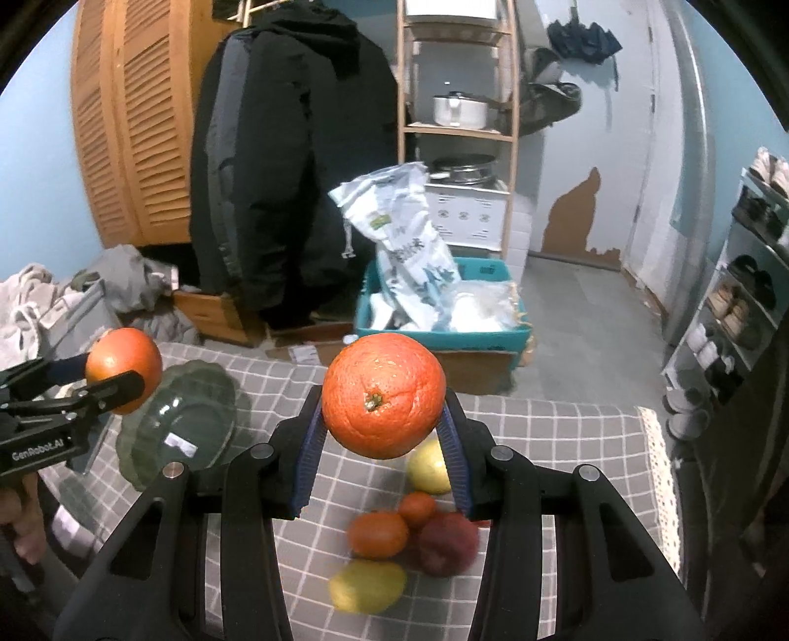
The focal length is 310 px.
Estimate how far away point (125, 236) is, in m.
0.822
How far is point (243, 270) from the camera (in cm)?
64.7
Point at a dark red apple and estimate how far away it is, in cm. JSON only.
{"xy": [450, 537], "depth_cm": 23.0}
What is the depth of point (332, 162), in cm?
57.8
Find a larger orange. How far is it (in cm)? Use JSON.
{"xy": [384, 388], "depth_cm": 8.8}
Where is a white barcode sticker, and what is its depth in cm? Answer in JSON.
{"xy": [173, 439], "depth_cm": 37.4}
